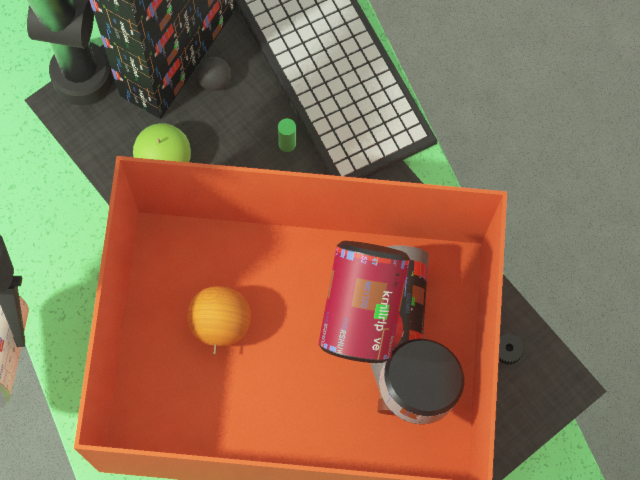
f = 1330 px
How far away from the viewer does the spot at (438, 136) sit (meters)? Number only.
2.51
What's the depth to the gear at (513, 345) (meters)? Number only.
1.47
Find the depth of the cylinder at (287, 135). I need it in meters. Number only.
1.50
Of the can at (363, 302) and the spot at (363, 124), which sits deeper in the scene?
spot at (363, 124)
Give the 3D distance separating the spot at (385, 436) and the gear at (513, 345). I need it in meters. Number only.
0.17
